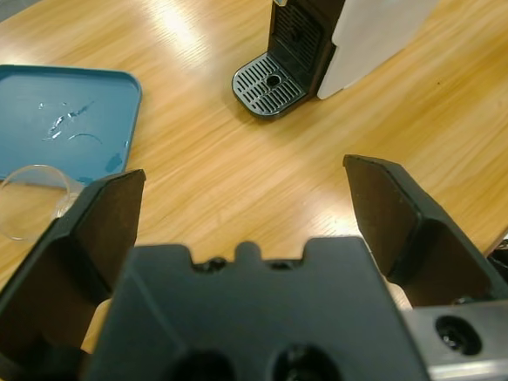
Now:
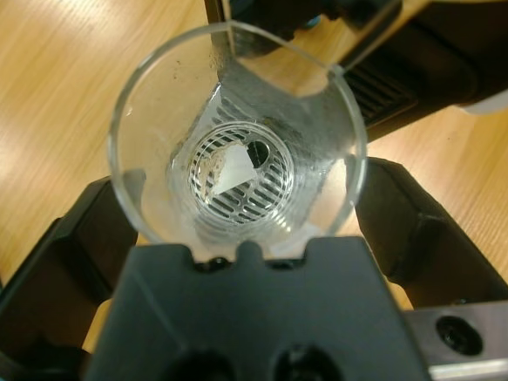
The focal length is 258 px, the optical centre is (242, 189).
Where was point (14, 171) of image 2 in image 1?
[164, 62]
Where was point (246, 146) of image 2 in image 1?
[270, 74]
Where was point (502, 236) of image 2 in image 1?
hidden
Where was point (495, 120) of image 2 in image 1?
[405, 114]
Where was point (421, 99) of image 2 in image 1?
[321, 35]
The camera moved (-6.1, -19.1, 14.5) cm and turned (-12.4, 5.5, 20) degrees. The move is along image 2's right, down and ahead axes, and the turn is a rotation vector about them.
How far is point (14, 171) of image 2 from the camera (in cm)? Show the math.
Match in image 1: (164, 62)
Lens distortion: small
Without the rotation = (164, 62) rotated by (12.4, -5.5, -20) degrees = (66, 24)
Disparity in y = 24 - 171 = -147 px
Pixels from centre = 24 - 189 = -165 px
Depth = (focal length · move down - pixels from centre · move ahead) / disparity = (258 · (-19.1) - (-165) · 14.5) / (-147) = (-4927.8 - (-2392.5)) / (-147) = -2535.3 / (-147) = 17.2 cm
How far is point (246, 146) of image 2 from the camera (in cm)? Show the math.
Match in image 1: (270, 74)
Lens distortion: small
Without the rotation = (270, 74) rotated by (12.4, -5.5, -20) degrees = (190, 1)
Disparity in y = 1 - 146 = -145 px
Pixels from centre = 1 - 189 = -188 px
Depth = (focal length · move down - pixels from centre · move ahead) / disparity = (258 · (-19.1) - (-188) · 14.5) / (-145) = (-4927.8 - (-2726)) / (-145) = -2201.8 / (-145) = 15.2 cm
